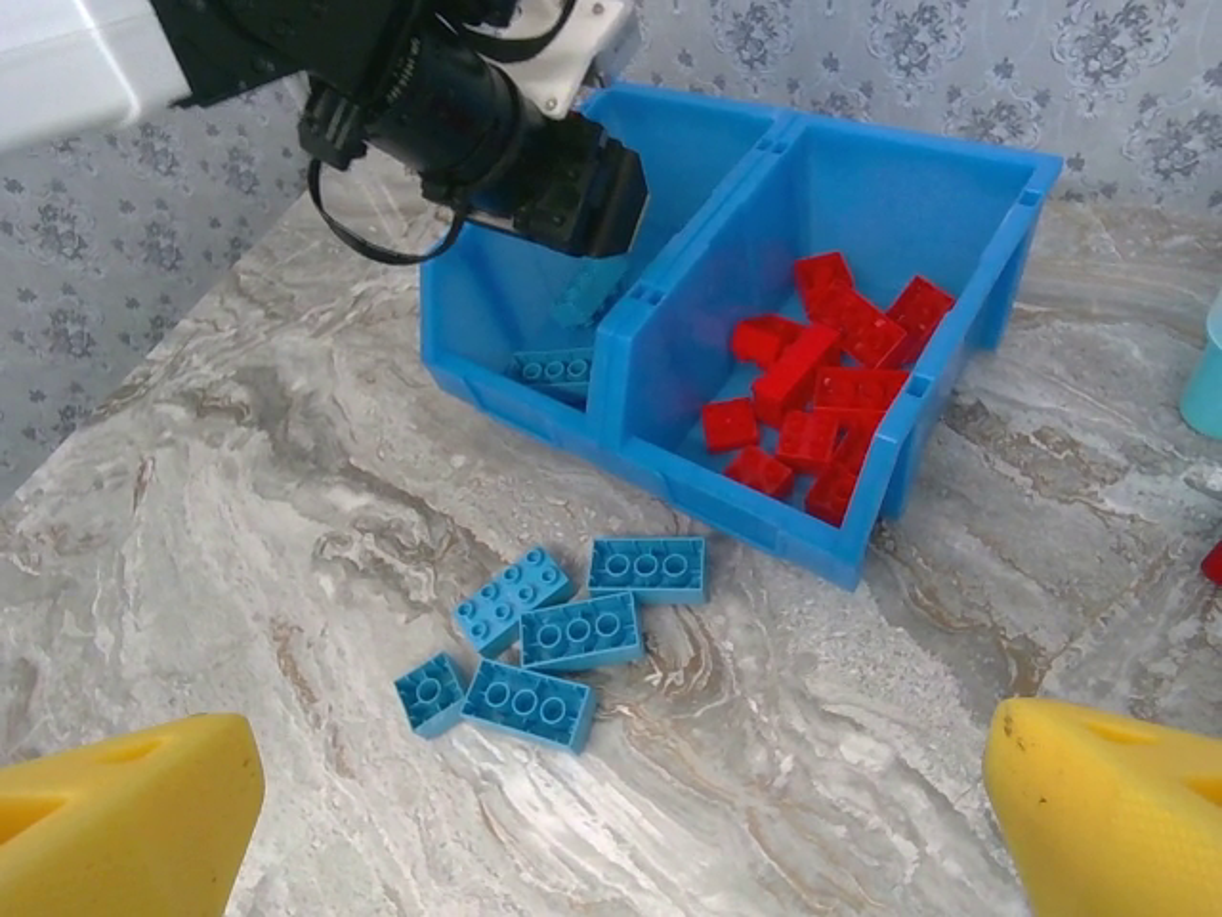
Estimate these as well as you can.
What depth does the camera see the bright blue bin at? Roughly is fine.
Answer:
Approx. 428 millimeters
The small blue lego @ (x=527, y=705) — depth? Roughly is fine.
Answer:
Approx. 390 millimeters
